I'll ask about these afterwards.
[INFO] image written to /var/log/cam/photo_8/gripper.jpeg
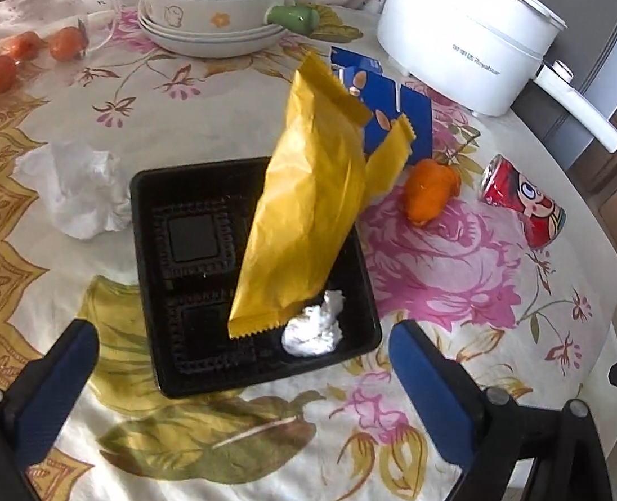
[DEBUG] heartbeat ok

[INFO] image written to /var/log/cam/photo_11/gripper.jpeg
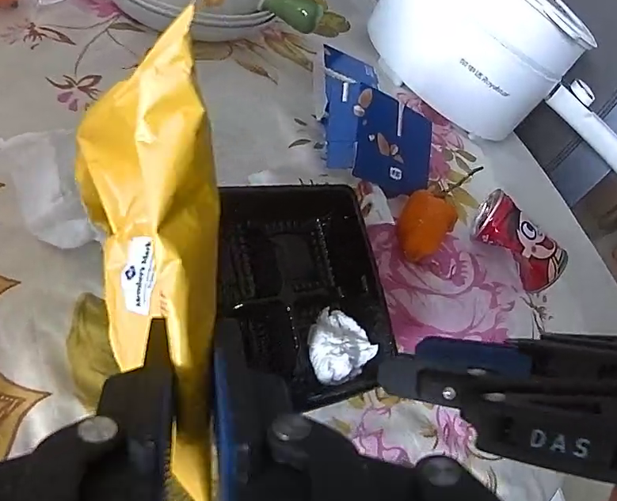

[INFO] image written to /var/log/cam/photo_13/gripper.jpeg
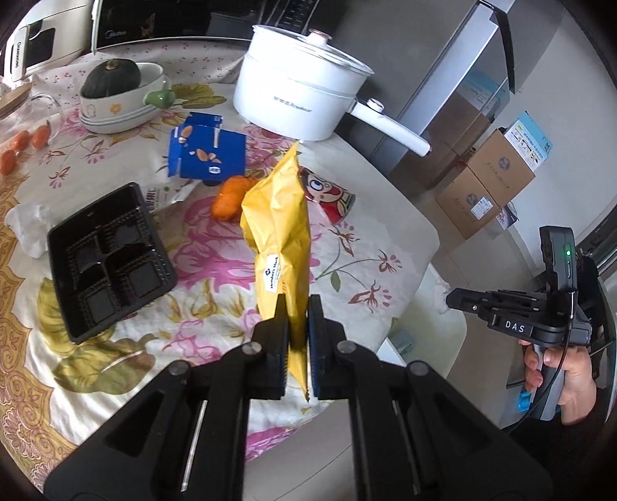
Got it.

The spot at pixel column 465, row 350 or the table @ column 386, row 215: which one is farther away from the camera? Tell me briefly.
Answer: The spot at pixel column 465, row 350, by depth.
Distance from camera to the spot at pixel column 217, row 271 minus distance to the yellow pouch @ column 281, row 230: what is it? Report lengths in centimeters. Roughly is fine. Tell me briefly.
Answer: Just about 12cm.
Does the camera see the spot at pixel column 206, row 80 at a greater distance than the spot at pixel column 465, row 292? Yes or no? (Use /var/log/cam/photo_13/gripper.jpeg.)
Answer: Yes.
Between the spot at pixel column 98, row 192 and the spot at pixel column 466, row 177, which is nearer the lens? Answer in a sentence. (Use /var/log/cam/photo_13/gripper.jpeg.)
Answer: The spot at pixel column 98, row 192 is closer to the camera.
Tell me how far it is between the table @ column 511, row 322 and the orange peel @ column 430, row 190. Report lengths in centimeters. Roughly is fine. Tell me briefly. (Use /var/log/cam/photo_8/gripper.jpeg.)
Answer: approx 12cm
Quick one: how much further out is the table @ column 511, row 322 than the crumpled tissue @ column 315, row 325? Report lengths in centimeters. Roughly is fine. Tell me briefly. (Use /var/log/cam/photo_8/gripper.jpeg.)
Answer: About 7cm further away.
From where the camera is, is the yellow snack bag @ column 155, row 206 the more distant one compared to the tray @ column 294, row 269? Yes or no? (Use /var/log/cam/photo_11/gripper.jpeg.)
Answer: No.
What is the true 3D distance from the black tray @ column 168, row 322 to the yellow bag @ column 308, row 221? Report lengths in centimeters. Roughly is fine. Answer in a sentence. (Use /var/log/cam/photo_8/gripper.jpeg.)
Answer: It's about 8cm.
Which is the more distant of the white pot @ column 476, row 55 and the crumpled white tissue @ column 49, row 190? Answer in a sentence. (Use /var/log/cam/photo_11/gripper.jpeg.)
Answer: The white pot is deeper.
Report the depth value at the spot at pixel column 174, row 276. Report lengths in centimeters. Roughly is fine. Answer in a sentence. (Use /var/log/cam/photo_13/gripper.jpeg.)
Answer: I'd say 17cm.
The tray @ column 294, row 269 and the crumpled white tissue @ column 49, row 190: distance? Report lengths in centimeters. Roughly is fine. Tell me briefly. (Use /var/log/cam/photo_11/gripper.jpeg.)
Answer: 13cm or so.
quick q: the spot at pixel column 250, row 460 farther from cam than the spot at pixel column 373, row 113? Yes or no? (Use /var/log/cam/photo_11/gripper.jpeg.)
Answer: No.
